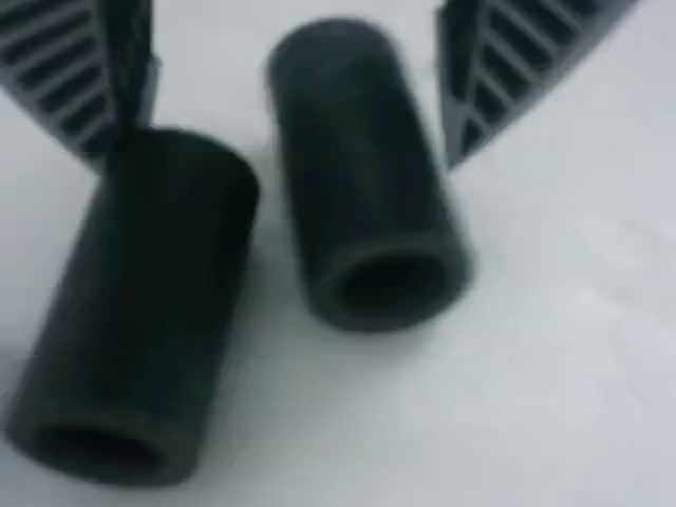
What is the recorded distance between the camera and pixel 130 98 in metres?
0.09

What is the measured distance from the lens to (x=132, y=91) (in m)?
0.09

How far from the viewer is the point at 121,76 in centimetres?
8.2

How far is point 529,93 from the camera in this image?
0.257 feet

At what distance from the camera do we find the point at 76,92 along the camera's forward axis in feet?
0.27

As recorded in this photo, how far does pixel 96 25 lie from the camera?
7.4 cm

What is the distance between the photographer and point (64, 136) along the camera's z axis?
3.28 inches

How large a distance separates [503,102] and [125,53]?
0.211 feet

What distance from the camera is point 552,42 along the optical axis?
7.0cm

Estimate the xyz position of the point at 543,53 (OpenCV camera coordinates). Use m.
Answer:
(0.032, -0.029, 0.072)

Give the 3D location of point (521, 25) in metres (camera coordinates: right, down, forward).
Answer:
(0.028, -0.032, 0.071)

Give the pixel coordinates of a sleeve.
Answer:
(364,180)
